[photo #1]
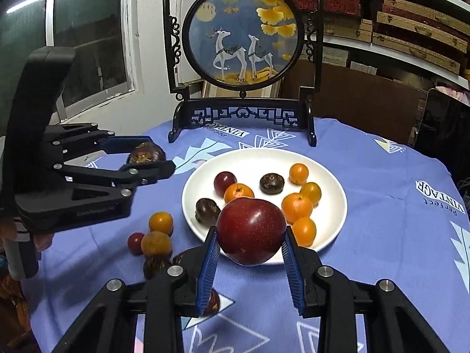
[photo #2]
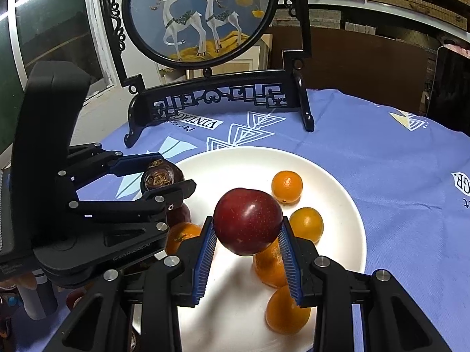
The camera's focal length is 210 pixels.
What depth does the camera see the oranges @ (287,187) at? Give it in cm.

22.1

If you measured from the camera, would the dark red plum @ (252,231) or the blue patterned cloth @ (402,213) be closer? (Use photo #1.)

dark red plum

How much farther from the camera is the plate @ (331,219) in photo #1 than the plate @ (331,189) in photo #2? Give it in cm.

7.3

